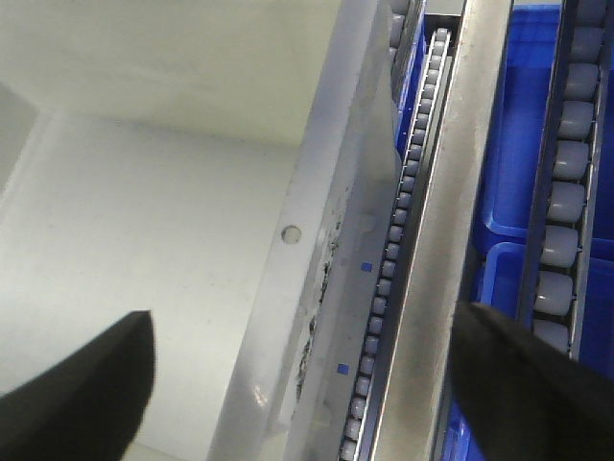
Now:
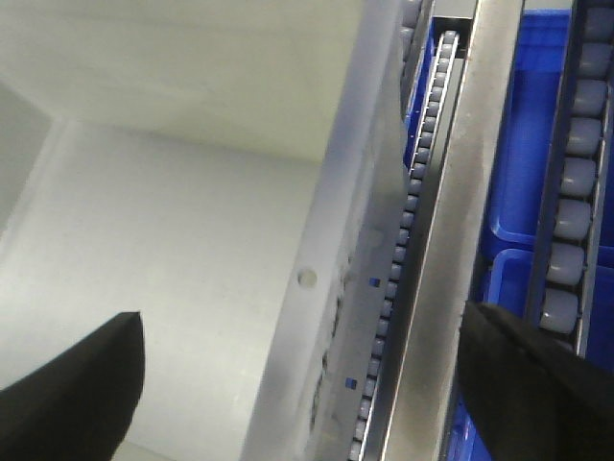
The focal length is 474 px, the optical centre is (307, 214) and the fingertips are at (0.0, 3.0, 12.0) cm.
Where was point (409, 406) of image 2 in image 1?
[401, 390]
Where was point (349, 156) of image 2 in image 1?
[334, 113]
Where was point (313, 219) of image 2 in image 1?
[296, 177]
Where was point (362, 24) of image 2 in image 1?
out of view
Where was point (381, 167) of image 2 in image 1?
[370, 147]
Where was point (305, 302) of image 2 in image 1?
[289, 257]
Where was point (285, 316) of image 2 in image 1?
[268, 271]
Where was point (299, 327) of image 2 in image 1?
[283, 283]
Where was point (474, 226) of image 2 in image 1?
[467, 209]
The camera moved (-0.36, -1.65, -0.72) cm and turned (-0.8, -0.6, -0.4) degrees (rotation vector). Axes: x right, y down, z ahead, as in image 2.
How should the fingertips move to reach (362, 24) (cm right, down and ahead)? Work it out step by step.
Match in image 1: out of view, so can't triangulate
Estimated depth ≈ 21.7 cm
Right of the camera = (x - centre x) * depth / focal length = (362 - 307) * 21.7 / 474 = 2.5 cm
Down from the camera = (y - centre y) * depth / focal length = (24 - 214) * 21.7 / 474 = -8.7 cm
Offset = (right, down, depth) - fingertips = (2.5, -8.7, 21.7) - (0.0, 3.0, 12.0) = (2.5, -11.7, 9.7) cm
Would the fingertips close on that exact spot? no
